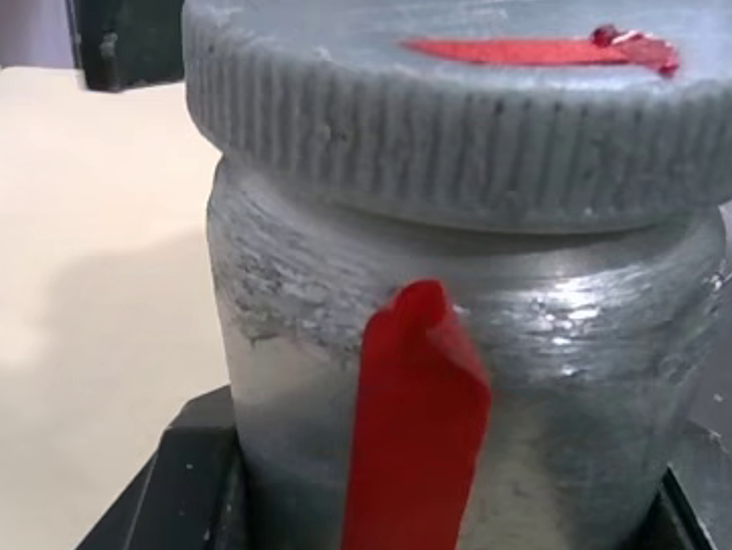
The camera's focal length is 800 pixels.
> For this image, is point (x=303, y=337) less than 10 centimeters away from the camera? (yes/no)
yes
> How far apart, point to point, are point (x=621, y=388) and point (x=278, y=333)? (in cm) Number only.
2.6
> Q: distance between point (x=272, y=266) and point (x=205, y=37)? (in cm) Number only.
1.7
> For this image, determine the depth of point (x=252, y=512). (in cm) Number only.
7.5
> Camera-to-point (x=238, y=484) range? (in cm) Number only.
7.3
